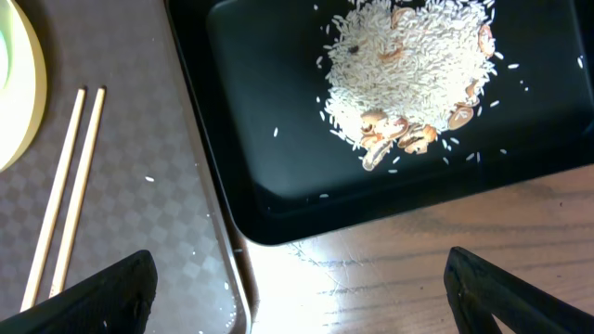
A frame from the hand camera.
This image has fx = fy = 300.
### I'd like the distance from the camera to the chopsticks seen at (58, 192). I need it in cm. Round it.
25 centimeters

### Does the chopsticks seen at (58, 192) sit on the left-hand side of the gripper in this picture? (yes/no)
yes

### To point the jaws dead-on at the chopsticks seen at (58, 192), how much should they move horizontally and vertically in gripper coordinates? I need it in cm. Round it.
left by 20 centimeters, then down by 5 centimeters

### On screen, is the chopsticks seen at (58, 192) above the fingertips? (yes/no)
yes

